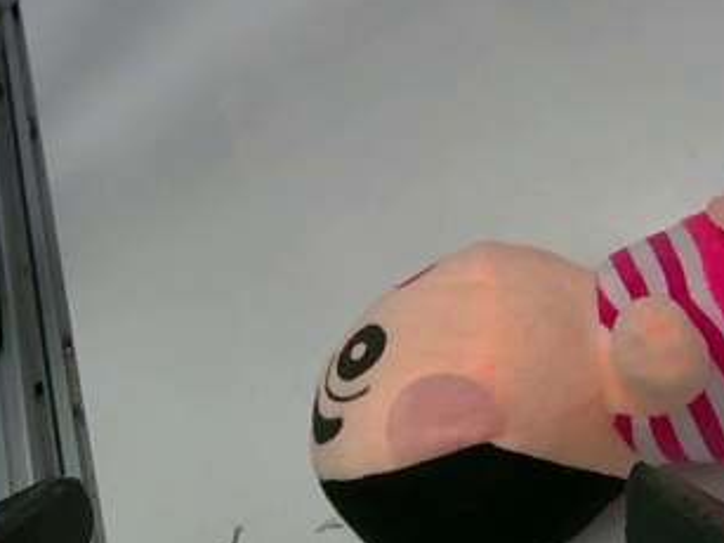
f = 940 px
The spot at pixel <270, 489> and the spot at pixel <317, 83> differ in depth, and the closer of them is the spot at pixel <270, 489>.
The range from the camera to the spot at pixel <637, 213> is 35.9 cm.
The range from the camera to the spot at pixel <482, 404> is 24.6 cm.
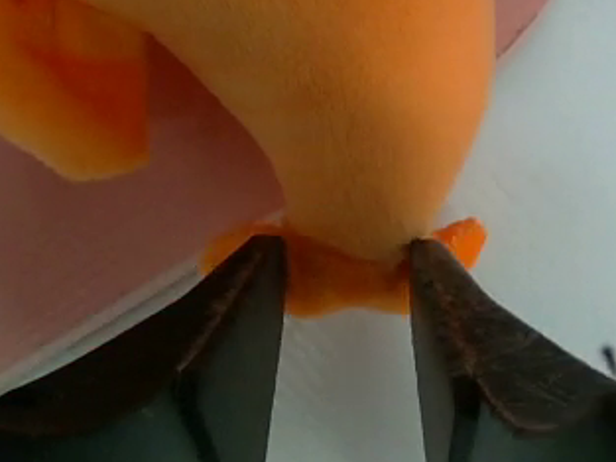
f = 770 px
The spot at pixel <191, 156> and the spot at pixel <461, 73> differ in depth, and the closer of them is the spot at pixel <461, 73>.
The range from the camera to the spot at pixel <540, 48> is 18.1 cm.
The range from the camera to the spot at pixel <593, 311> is 17.6 cm.
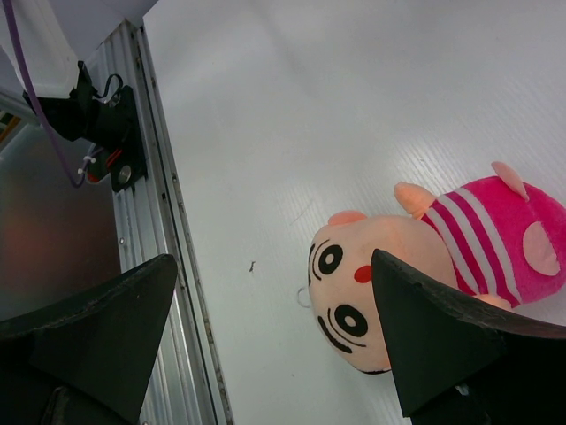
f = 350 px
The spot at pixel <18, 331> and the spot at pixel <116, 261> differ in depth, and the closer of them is the spot at pixel <18, 331>.
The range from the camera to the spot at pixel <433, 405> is 8.8 cm.
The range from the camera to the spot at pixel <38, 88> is 42.4 cm.
